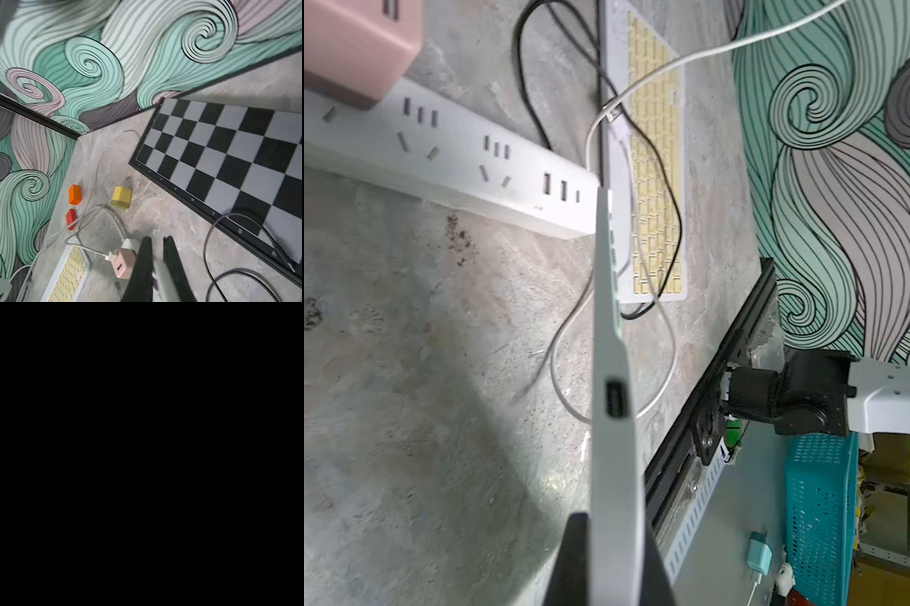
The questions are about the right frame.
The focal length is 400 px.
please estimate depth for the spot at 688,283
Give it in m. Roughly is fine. around 0.46 m
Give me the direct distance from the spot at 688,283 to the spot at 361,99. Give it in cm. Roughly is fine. around 37 cm
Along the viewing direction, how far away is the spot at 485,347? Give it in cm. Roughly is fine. around 24 cm
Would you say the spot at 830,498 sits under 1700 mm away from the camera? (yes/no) yes
